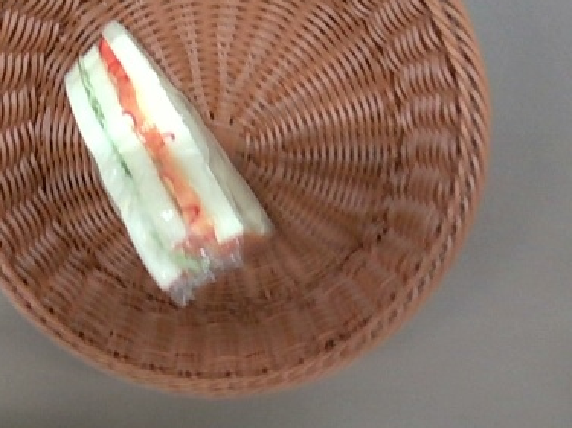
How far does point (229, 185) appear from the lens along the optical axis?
0.29m

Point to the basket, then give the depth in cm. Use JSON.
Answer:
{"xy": [398, 233], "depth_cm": 36.2}

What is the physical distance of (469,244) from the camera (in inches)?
15.88

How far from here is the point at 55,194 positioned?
360 mm

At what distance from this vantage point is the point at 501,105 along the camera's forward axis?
38.0 cm

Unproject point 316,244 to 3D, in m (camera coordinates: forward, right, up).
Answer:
(0.379, 0.019, -0.020)

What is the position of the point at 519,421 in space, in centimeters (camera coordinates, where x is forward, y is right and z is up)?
(44.5, 17.3, -15.5)

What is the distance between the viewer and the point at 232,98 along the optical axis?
0.35 metres

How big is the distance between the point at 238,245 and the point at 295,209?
11.5 centimetres

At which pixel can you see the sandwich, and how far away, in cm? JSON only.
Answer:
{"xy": [162, 165], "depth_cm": 27.3}

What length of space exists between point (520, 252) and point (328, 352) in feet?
0.50

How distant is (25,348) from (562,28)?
40.3cm

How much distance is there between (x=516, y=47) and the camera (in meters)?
0.37

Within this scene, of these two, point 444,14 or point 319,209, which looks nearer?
point 444,14

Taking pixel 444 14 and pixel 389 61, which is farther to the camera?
pixel 389 61

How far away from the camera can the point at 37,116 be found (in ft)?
1.14

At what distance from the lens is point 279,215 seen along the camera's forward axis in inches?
14.68

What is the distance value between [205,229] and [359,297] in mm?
142
